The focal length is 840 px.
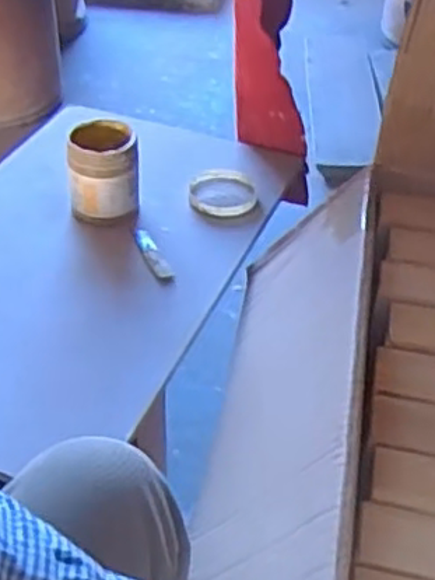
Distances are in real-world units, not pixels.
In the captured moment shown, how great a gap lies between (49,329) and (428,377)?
1.311ft

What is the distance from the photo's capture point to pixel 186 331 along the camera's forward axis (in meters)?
0.863

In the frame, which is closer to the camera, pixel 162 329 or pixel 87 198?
pixel 162 329

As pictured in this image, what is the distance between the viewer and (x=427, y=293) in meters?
0.748

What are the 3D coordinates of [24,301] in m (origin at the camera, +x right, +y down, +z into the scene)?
(-0.213, 0.013, 0.914)

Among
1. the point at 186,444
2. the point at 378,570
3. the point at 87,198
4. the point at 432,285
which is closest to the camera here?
the point at 378,570

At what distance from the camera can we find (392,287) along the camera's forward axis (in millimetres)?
750

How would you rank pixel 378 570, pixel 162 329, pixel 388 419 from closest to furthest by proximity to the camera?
1. pixel 378 570
2. pixel 388 419
3. pixel 162 329

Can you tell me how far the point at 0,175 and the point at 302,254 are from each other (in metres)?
0.430

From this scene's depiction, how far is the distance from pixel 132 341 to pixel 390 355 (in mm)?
275

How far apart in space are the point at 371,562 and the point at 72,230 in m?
0.565

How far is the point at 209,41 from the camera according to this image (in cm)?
214.9

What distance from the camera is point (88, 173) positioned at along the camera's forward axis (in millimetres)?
946

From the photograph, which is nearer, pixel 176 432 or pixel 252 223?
pixel 252 223

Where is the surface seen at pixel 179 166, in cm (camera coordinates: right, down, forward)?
(-5.0, -16.2, 109.1)

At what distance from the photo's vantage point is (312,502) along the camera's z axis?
582 mm

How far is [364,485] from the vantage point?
0.612m

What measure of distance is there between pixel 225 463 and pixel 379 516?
18.0 cm

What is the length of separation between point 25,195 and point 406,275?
507 millimetres

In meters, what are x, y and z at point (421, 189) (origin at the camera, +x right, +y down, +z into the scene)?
(0.206, -0.102, 0.865)

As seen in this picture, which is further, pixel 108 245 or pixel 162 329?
pixel 108 245

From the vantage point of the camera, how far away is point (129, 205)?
97.1 cm

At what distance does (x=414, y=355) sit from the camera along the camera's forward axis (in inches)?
27.63
